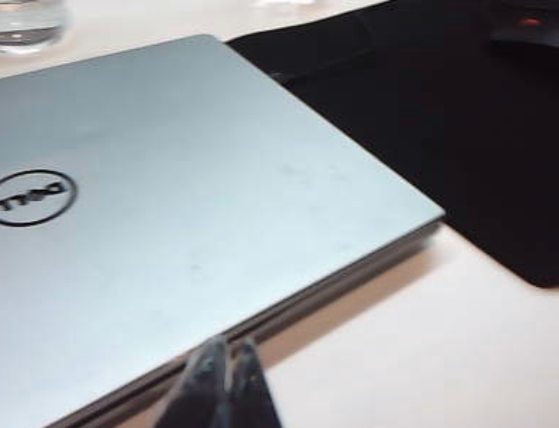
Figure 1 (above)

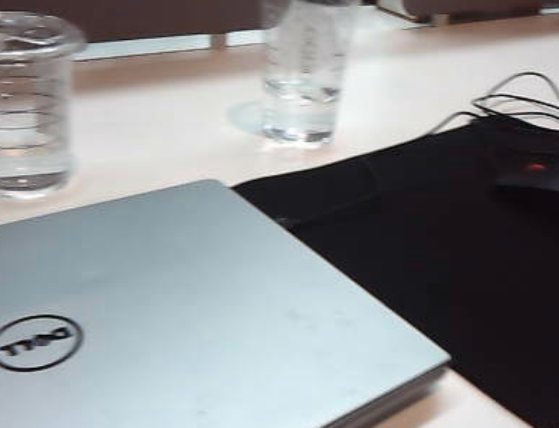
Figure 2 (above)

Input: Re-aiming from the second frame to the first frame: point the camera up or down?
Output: Down.
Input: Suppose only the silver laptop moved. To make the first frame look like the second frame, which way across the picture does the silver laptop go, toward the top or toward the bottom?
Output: Toward the bottom.
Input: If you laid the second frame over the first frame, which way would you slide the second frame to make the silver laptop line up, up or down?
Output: Up.
